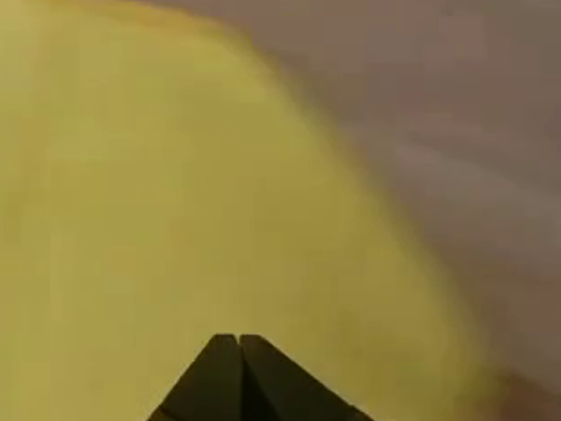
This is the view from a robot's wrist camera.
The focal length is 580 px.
- How much distance lies between the point at x=423, y=371 and the point at x=119, y=310, point to point? (Unit: mm) Number only.
= 88
- How far back from the lens is the point at x=119, y=310? (Unit: mm) Number only.
= 172
- How far is the point at x=351, y=76 from me, looking through this camera? (Unit: mm) Number only.
= 153
